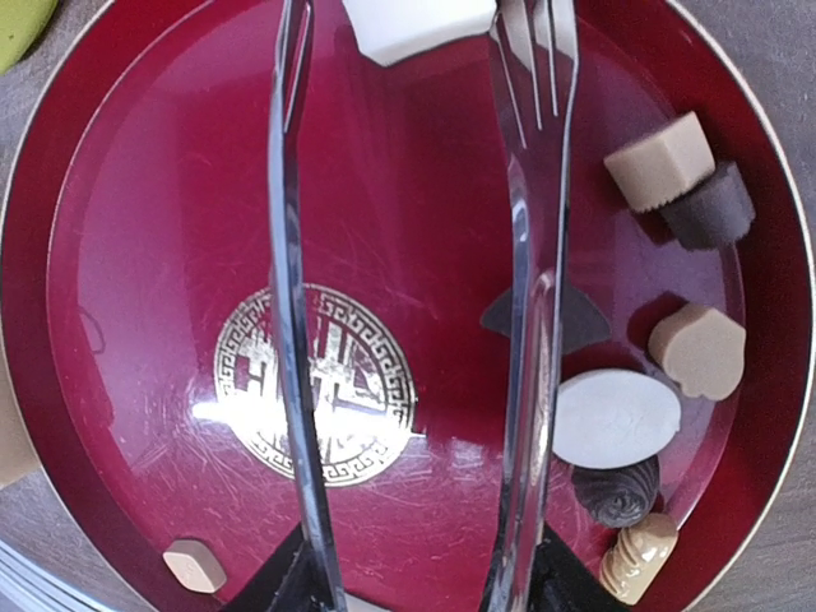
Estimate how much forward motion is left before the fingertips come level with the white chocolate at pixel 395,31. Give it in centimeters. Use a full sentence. Depth-wise, along the approach, the white chocolate at pixel 395,31 lies in front of the fingers by 6.6 cm.
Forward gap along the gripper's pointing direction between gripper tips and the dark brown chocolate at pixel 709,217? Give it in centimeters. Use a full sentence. Ignoring sideways offset, the dark brown chocolate at pixel 709,217 is ahead of the fingertips along the tool axis by 2.2 cm.
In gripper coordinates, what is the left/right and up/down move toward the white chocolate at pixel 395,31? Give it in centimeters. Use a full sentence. The in-plane displacement from the gripper axis to the white chocolate at pixel 395,31 amounts to 0.7 cm left and 11.5 cm up.
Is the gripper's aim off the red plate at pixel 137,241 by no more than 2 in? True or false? False.
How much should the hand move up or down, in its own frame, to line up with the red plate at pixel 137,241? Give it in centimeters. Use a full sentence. The gripper's vertical error to the red plate at pixel 137,241, expressed in its own frame, is 5.3 cm up.
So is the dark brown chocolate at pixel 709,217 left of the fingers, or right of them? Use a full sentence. Relative to my fingers, the dark brown chocolate at pixel 709,217 is on my right.
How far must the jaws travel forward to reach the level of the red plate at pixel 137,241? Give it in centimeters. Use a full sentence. To be level with the red plate at pixel 137,241, the gripper must still advance 7.0 cm.
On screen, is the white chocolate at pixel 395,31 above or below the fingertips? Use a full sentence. The white chocolate at pixel 395,31 appears above the fingertips in the photo.
